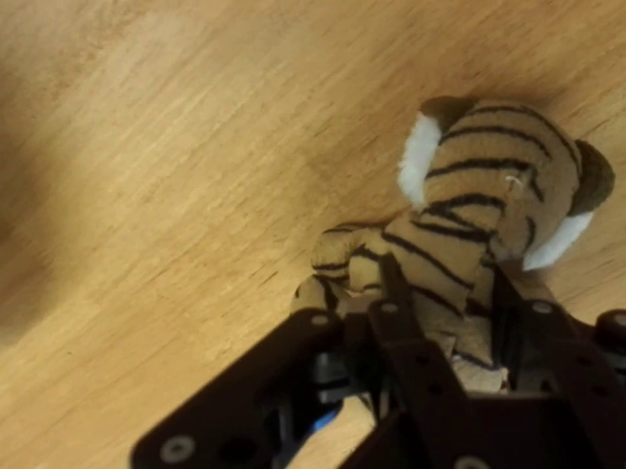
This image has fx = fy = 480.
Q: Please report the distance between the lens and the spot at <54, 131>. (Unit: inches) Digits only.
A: 8.6
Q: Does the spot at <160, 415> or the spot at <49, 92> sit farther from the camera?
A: spot at <160, 415>
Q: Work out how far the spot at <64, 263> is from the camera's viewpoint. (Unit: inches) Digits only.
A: 9.6
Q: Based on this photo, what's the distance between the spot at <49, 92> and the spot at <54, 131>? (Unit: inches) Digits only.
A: 0.7
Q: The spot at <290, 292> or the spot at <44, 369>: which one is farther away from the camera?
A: spot at <44, 369>
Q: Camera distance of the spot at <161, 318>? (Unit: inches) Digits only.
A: 9.7
